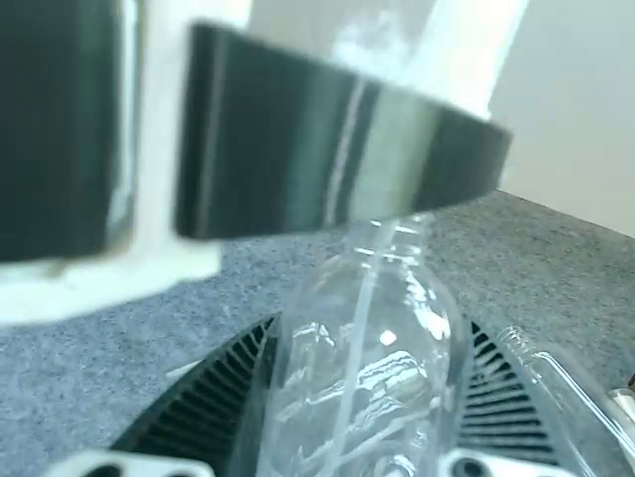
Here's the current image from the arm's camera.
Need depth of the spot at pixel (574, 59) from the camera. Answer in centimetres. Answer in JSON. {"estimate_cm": 39.0}
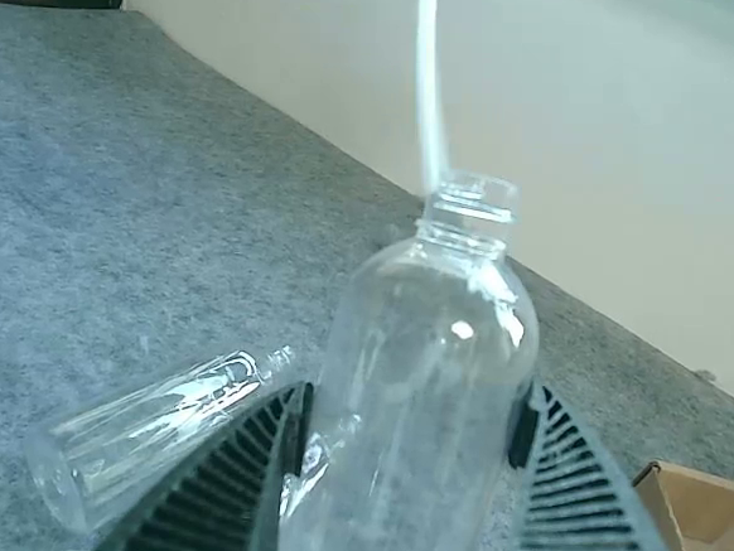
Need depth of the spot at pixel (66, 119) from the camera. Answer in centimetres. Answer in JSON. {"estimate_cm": 42.2}
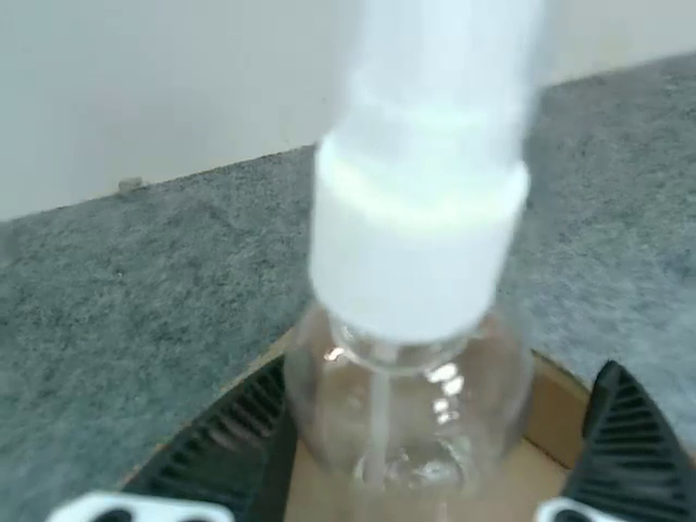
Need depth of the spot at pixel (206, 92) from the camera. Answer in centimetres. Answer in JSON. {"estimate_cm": 21.9}
